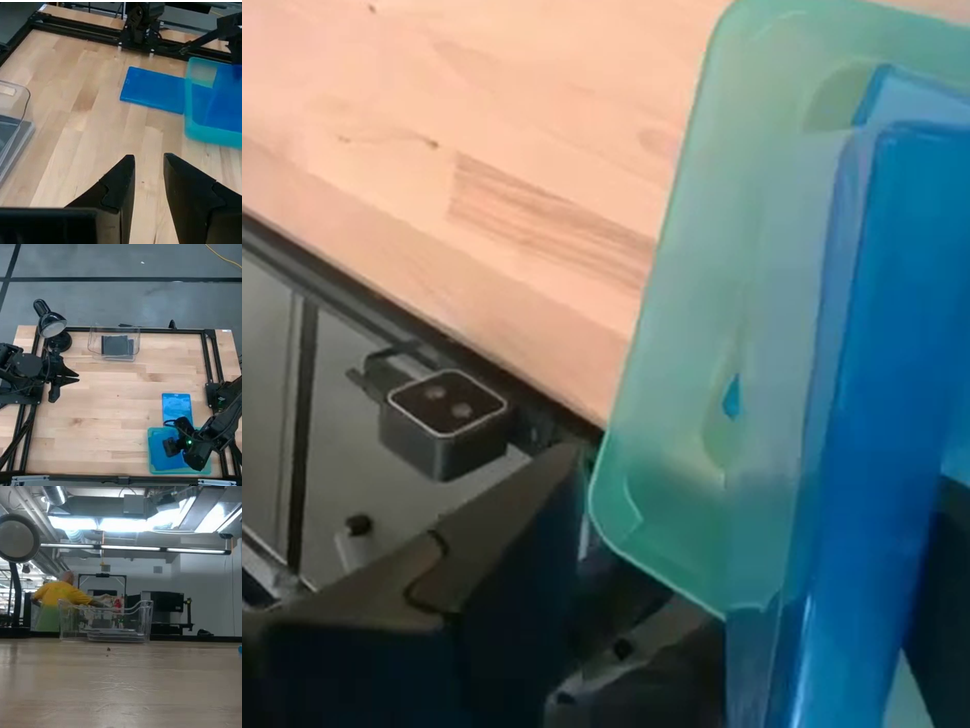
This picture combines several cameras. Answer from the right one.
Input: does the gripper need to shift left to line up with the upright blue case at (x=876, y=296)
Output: No.
